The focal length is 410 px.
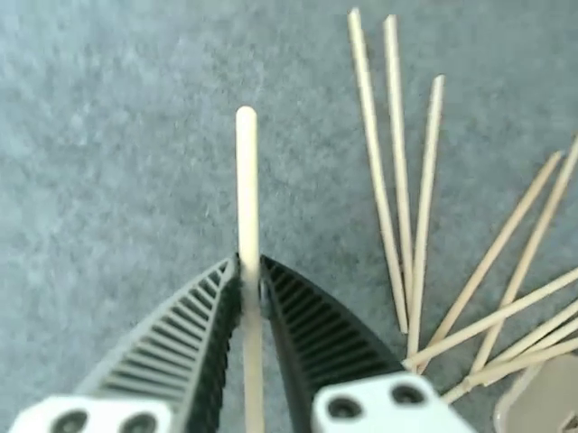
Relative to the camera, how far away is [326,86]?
247 mm

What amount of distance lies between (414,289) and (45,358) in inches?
7.97

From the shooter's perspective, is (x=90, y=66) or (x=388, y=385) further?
(x=90, y=66)

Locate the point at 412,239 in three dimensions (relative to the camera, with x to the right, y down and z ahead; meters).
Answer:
(0.076, 0.014, 0.251)

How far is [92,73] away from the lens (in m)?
0.22

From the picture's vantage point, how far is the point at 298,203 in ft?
0.78

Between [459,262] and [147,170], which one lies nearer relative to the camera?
[147,170]

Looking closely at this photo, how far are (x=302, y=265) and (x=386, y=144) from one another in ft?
0.30

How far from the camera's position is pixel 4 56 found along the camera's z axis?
0.704 feet

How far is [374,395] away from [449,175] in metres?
0.21

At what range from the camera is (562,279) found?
0.873 feet

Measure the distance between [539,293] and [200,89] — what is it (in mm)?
242

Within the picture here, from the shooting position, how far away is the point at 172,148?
22.5 cm

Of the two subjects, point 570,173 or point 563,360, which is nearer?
point 563,360

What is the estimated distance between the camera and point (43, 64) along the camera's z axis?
0.22 meters

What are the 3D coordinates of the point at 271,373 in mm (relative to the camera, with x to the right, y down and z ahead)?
(-9, 87, 226)

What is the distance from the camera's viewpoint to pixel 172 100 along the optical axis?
22.7cm
